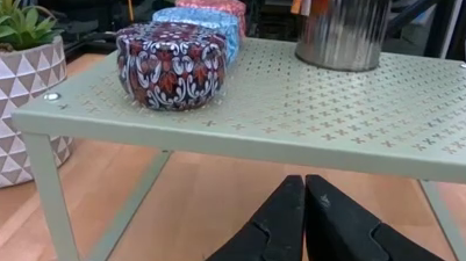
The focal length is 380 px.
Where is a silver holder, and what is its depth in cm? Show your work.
Pixel: (344, 8)
Edges: (311, 1), (387, 18)
Apparent size = sqrt((387 - 311)^2 + (18 - 1)^2) = 78 px
True size ≈ 6.2 cm
Distance = focal length * true size / apparent size = 380 * 6.2 / 78 = 30.2 cm
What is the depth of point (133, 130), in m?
0.19
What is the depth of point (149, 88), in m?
0.19
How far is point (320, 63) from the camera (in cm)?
29.9
